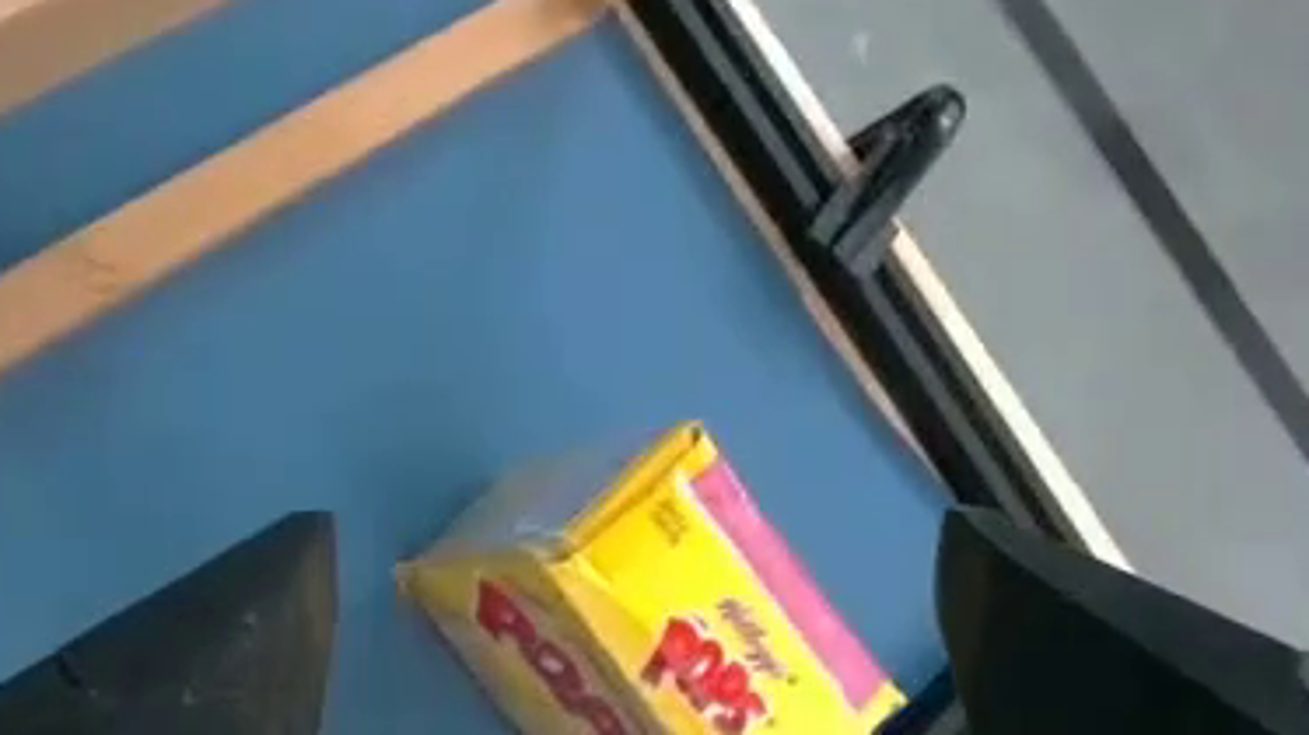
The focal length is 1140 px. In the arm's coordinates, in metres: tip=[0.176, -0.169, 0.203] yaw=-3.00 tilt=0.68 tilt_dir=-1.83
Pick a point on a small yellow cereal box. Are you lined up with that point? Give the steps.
Small yellow cereal box: at (649, 656)
Going straight down, the gripper lands at: (359, 632)
Offset right in the picture ~ 0.034 m
Offset up in the picture ~ -0.008 m
Picture right, in the arm's axes = (cos(yaw), sin(yaw)) = (cos(-3.00), sin(-3.00)) = (-0.990, -0.141)
Picture up, in the arm's axes = (-sin(yaw), cos(yaw)) = (0.141, -0.990)
Move = offset right * picture right + offset up * picture up = 0.034 * (-0.990, -0.141) + (-0.008) * (0.141, -0.990) = (-0.035, 0.003) m
New position = tip + move = (0.176, -0.169) + (-0.035, 0.003) = (0.141, -0.166) m
Distance to move = sqrt((-0.035)**2 + 0.003**2) = 0.035 m
Lined up (within 0.02 m)? 0.035 >= 0.02, so no
